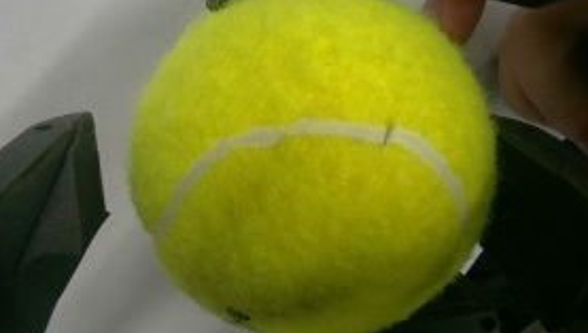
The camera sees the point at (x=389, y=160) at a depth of 69 millimetres.
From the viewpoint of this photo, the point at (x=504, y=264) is 97 millimetres away.
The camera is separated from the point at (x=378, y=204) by 69 millimetres.
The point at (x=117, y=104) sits 149 millimetres from the camera.
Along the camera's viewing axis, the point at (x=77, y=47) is 143 millimetres out.
